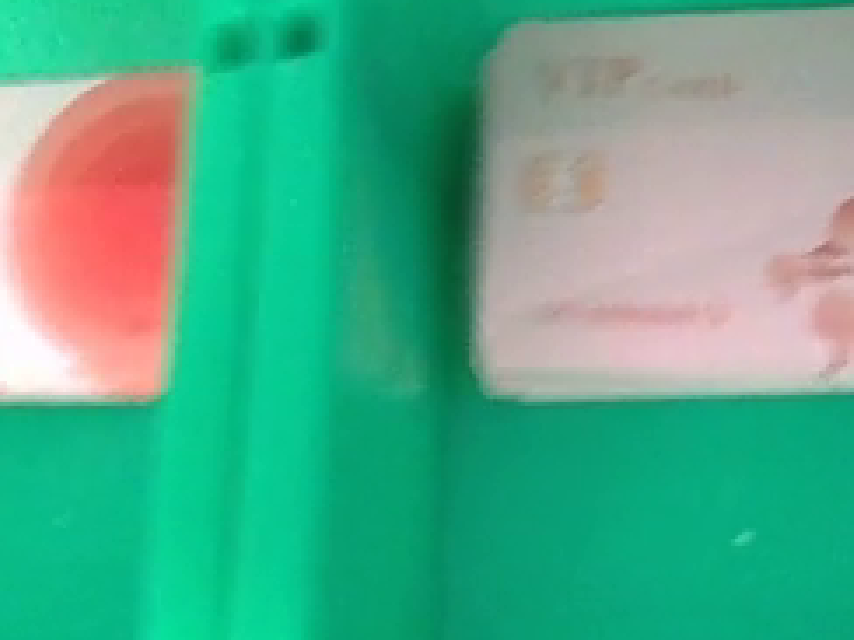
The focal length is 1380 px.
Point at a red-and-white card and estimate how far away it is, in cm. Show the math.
Position in the image: (29, 239)
Edges: (17, 85), (17, 400)
Apparent size = 400 − 85 = 315 px
Actual size ≈ 5.9 cm
Distance from the camera = focal length × actual size / apparent size = 1380 × 5.9 / 315 = 25.8 cm
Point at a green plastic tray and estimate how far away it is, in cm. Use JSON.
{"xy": [257, 257], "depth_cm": 17.1}
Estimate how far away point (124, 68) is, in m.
0.24
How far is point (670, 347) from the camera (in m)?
0.20
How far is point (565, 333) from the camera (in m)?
0.21
